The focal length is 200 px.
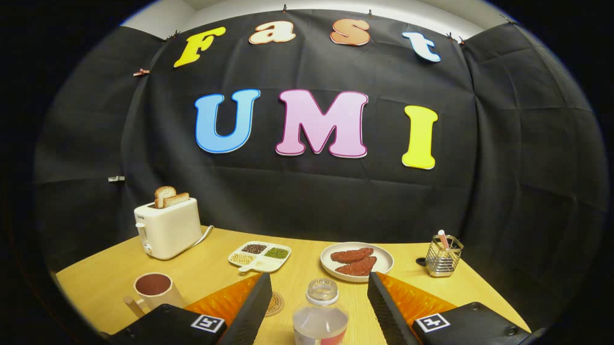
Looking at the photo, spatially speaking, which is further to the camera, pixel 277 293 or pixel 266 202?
pixel 266 202

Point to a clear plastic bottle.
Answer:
[319,323]

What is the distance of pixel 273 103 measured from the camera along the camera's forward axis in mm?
769

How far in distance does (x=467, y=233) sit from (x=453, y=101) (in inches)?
29.14

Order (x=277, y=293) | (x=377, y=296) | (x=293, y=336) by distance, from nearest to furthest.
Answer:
(x=377, y=296) → (x=293, y=336) → (x=277, y=293)

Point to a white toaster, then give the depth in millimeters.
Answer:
(167,227), 435 millimeters

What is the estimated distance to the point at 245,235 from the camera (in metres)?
0.676

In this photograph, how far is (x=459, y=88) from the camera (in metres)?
0.701

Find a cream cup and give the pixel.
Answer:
[155, 291]

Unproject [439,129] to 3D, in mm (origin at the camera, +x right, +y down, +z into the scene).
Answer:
(566, -234, 718)

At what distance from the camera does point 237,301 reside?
0.087 metres

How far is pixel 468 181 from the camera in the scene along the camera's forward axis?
0.709 metres

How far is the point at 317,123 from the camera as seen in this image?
29.81 inches

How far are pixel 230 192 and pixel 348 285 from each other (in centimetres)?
62.2

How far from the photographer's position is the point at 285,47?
2.495 ft

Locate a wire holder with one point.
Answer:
[443,255]

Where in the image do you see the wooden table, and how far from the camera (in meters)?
[209, 262], 0.454 meters

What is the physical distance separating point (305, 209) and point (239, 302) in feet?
2.264

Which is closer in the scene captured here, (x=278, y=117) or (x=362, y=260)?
(x=362, y=260)

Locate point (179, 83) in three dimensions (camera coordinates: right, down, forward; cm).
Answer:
(-69.2, -57.3, 80.8)

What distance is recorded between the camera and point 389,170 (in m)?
0.741

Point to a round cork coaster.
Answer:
(274, 303)

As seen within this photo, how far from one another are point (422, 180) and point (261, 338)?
0.813 m
